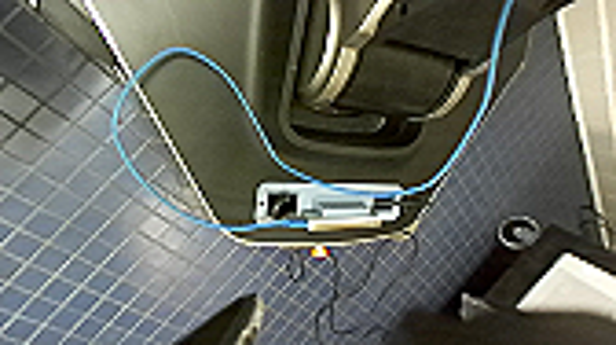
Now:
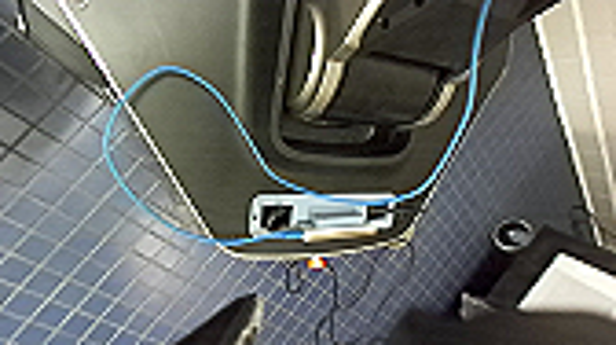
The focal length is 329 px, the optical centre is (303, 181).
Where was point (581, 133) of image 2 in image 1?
[595, 132]
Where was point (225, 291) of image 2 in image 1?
[229, 274]
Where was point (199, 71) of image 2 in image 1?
[210, 53]
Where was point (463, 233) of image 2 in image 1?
[468, 228]
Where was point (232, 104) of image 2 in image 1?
[243, 89]
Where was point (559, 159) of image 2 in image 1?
[571, 157]
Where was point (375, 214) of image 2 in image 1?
[382, 206]
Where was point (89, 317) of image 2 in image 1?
[94, 295]
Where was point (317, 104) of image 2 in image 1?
[328, 93]
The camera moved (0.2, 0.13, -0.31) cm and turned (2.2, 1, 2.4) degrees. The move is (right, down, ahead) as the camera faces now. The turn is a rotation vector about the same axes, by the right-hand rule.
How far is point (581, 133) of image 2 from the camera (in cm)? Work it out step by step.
Same point in image 1: (595, 132)
Lens distortion: small
With the camera's turn undone = (595, 132) rotated by (-2.2, -1, -2.4) degrees = (581, 134)
Parallax in y = 134 - 133 = 1 px, too small to triangulate
Depth: about 124.7 cm
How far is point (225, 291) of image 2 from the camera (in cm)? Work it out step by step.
Same point in image 1: (229, 274)
Lens distortion: small
With the camera's turn undone = (229, 274) rotated by (-2.2, -1, -2.4) degrees = (226, 291)
Parallax in x = 226 - 225 = 1 px, too small to triangulate
Depth: about 79.7 cm
